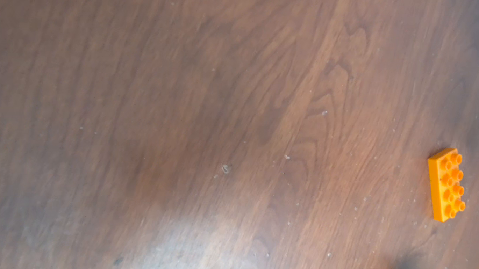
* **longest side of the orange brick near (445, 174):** 66 millimetres
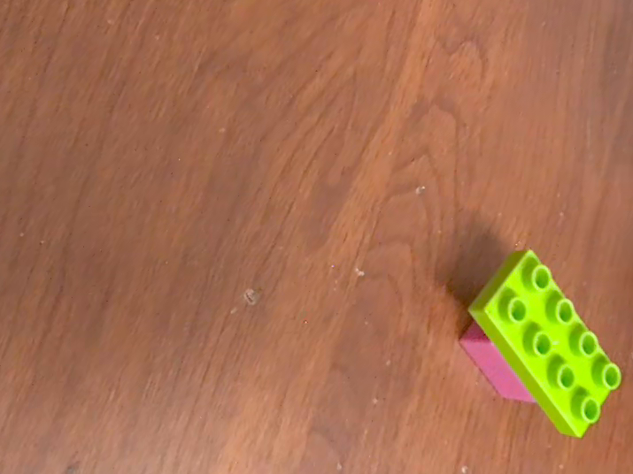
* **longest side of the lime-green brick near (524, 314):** 65 millimetres
